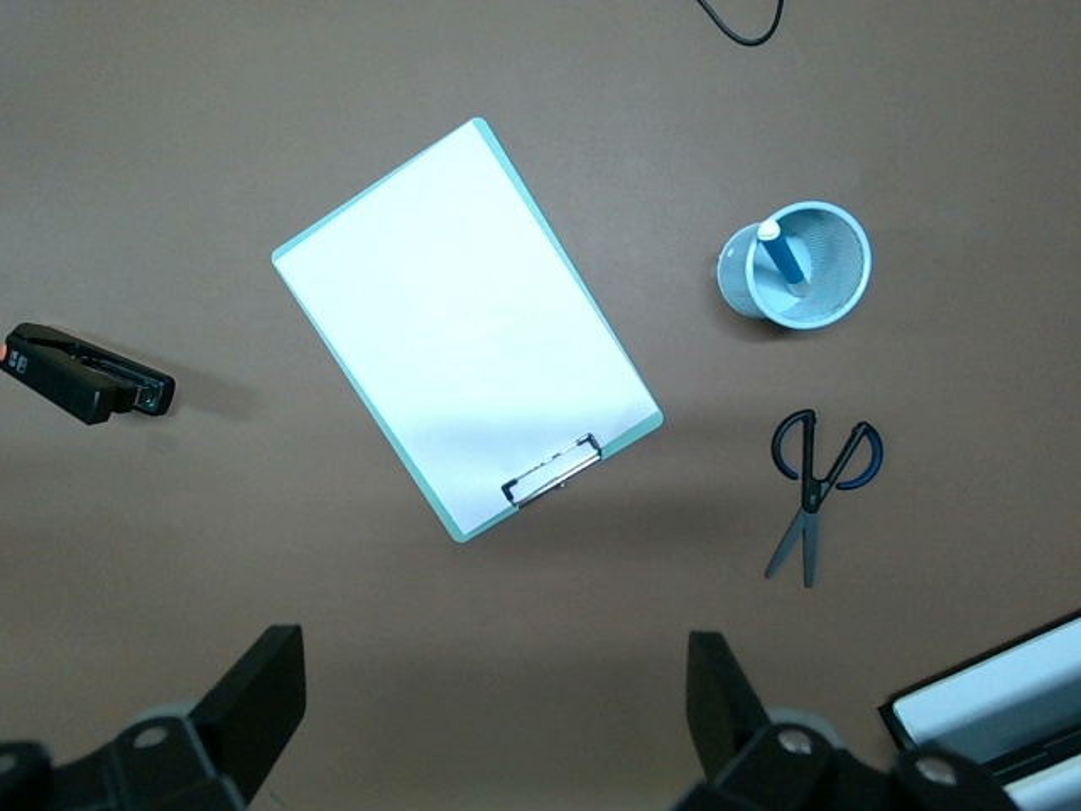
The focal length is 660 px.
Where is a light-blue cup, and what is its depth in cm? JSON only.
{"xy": [823, 249], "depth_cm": 52.0}
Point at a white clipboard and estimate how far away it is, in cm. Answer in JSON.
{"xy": [436, 286], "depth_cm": 57.1}
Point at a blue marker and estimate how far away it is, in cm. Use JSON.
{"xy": [774, 244], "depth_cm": 46.2}
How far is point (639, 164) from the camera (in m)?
0.553
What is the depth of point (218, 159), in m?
0.563
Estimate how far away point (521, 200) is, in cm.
55.9
